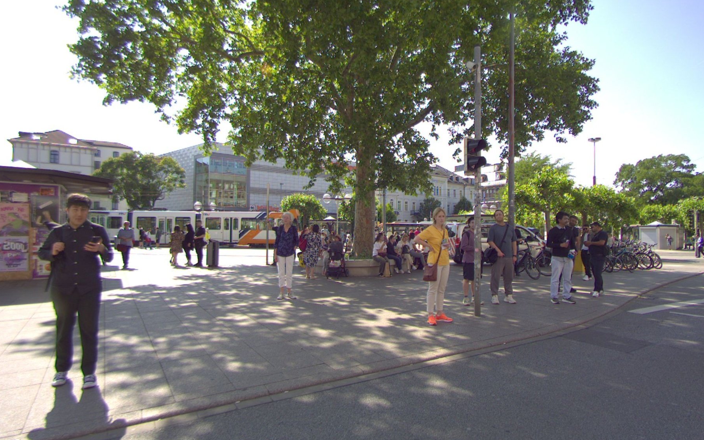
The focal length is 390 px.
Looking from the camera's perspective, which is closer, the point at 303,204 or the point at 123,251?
the point at 123,251

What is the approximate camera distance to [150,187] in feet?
192

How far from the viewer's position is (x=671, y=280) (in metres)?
11.3

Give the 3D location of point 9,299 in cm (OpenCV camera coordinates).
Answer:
(-657, 147, 761)

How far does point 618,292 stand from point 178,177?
197 feet

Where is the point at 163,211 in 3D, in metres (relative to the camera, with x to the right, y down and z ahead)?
(-18.18, -0.75, 37.90)

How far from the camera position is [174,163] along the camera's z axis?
191 feet

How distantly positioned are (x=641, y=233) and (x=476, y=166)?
48786mm

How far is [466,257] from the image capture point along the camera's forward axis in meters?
7.55

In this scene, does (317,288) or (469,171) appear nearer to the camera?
(469,171)

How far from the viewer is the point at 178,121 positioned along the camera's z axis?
56.0ft

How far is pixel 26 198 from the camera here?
34.8 ft

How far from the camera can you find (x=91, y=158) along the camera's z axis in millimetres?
74926

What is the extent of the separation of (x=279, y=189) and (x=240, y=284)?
59755 millimetres

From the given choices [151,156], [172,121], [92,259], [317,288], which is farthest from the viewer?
[151,156]

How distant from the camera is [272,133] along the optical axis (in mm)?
11665

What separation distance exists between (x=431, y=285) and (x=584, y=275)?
8.48 meters

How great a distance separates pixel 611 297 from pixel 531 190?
777 inches

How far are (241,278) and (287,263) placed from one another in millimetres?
3053

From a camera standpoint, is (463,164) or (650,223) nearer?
(463,164)

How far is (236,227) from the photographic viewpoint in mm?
37224

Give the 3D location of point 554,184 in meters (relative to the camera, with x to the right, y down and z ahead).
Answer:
(13.29, -2.23, 24.86)

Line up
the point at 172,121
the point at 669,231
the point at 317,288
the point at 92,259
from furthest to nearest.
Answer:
the point at 669,231 > the point at 172,121 > the point at 317,288 > the point at 92,259
